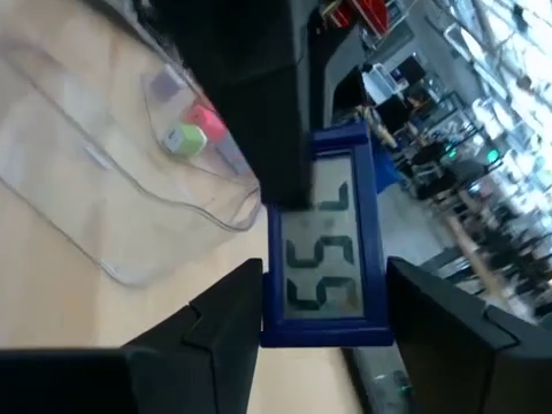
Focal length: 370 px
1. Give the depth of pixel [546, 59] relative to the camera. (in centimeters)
419.3cm
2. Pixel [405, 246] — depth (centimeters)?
430.8cm
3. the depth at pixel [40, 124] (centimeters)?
30.0cm
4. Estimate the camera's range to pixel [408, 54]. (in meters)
5.186m
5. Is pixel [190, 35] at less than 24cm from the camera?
yes
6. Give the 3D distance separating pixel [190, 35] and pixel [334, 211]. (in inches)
2.5in
